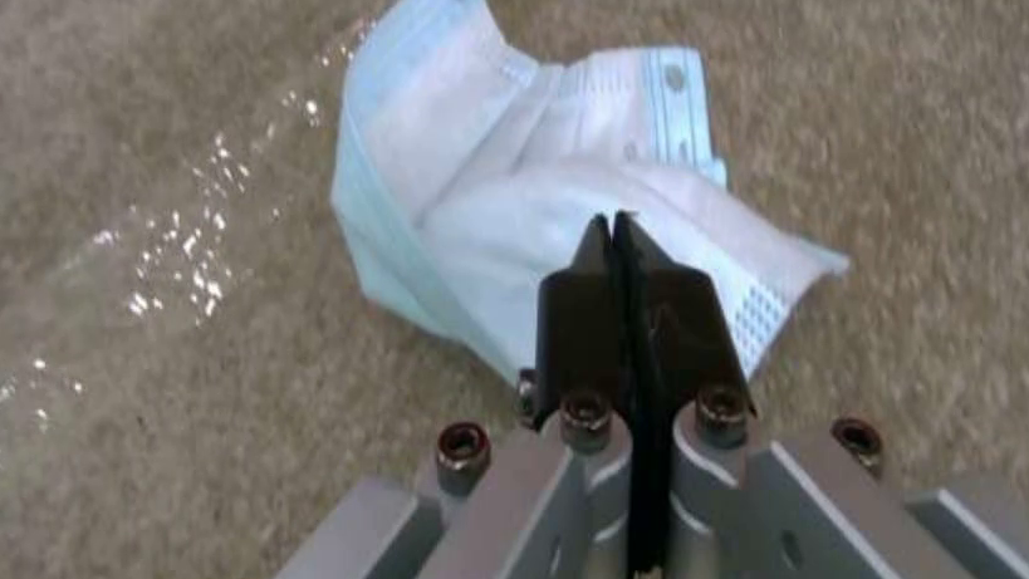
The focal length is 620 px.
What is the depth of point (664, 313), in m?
0.109
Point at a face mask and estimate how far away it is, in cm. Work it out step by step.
Position in the image: (480, 153)
Opposite edges: (483, 358), (667, 47)
Size in the image = sqrt((667 - 483)^2 + (358 - 47)^2) = 361 px
True size: about 9.1 cm
Depth = focal length * true size / size in the image = 620 * 9.1 / 361 = 15.6 cm
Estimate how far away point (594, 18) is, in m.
0.210
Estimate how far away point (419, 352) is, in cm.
15.7
